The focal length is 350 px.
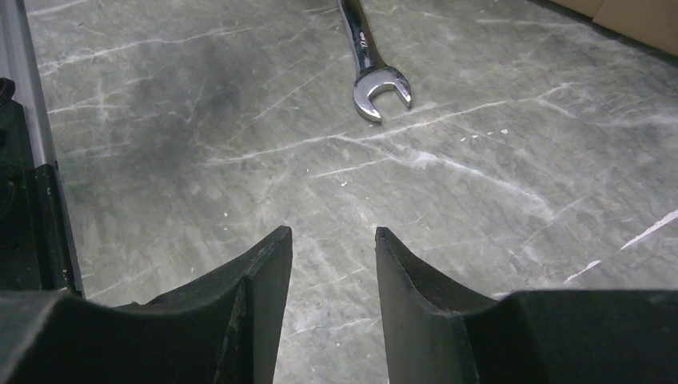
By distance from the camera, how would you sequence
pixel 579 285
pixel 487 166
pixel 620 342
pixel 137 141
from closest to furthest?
pixel 620 342
pixel 579 285
pixel 487 166
pixel 137 141

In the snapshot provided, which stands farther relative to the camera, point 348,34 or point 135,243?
point 348,34

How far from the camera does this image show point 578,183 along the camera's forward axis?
0.226m

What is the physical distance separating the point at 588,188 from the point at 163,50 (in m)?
0.366

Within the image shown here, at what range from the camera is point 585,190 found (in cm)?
22.3

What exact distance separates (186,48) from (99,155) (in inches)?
4.79

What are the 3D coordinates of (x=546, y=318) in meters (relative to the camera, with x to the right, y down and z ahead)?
(0.018, 0.012, 0.031)

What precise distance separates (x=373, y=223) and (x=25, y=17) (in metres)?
0.436

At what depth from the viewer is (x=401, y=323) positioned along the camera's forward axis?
0.076m

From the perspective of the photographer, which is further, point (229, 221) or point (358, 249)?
point (229, 221)

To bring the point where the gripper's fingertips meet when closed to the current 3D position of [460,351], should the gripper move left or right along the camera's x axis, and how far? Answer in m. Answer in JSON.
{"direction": "right", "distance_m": 0.022}

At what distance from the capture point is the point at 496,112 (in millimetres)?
251

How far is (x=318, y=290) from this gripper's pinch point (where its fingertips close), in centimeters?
9.2

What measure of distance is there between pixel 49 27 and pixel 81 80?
0.303 feet

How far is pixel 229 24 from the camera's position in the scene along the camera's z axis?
32.0 cm

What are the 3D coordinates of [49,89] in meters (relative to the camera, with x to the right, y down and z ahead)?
(-0.282, -0.096, 0.327)

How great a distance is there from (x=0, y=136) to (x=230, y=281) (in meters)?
0.349

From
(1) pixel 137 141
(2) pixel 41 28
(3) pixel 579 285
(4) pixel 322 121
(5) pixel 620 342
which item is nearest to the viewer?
(5) pixel 620 342

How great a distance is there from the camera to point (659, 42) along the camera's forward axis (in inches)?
9.25

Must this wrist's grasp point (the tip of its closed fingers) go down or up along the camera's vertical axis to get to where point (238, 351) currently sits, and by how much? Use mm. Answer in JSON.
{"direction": "down", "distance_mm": 17}

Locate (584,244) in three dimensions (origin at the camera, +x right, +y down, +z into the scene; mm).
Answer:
(148, 33, 213)

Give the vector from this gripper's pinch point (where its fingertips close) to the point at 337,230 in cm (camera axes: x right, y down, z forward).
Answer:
(0.0, 0.9, 9.0)

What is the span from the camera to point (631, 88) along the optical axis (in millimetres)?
242

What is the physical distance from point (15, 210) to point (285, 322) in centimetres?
23.5

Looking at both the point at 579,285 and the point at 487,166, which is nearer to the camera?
the point at 579,285

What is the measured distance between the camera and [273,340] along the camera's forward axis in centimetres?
11.0

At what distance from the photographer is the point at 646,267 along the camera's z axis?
0.668 feet
